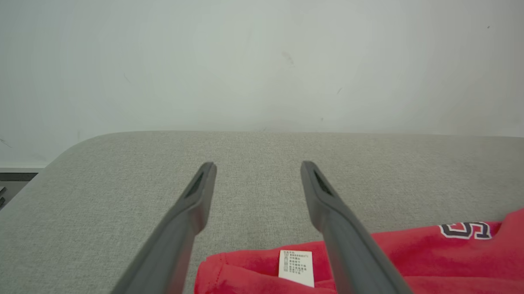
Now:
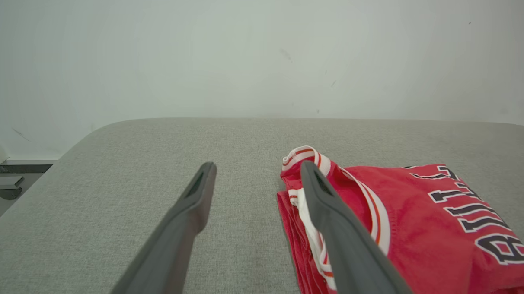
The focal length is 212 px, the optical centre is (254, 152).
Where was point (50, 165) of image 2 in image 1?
[35, 173]
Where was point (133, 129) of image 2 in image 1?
[113, 148]
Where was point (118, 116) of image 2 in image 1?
[105, 123]
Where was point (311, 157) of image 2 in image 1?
hidden
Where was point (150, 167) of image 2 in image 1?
[126, 203]
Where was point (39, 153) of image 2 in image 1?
[23, 161]
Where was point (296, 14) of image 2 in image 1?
[301, 15]
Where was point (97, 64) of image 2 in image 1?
[82, 67]
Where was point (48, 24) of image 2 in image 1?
[27, 24]
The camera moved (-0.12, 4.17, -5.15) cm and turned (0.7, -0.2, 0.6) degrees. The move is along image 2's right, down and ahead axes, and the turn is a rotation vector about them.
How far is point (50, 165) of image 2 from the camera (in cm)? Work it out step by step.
Match in image 1: (35, 173)
Lens distortion: too large to triangulate
Estimated depth ≈ 76.1 cm
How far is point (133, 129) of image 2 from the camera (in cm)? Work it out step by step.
Match in image 1: (113, 148)
Lens distortion: small
With the camera's turn undone = (113, 148) rotated by (-0.7, 0.2, -0.6) degrees = (114, 152)
Disparity in y = 152 - 129 = 23 px
Pixels from centre = 152 - 152 = 0 px
Depth = (focal length * move down - pixels from centre * move ahead) / disparity = (212 * 4.17 - 0 * (-5.15)) / 23 = (884.04 - 0) / 23 = 884.04 / 23 = 38.4 cm
